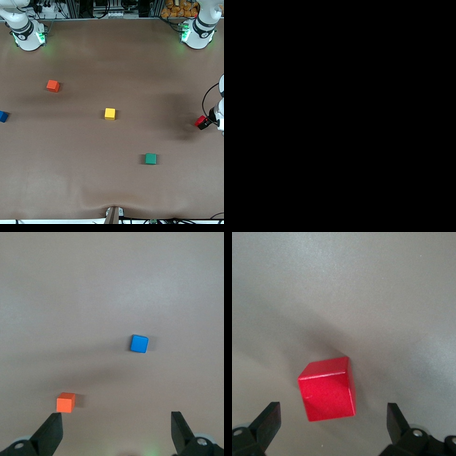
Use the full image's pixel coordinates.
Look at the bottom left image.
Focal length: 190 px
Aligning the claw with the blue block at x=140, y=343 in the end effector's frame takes 5 centimeters right and 2 centimeters up.
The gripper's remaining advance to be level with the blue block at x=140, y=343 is 44 centimeters.
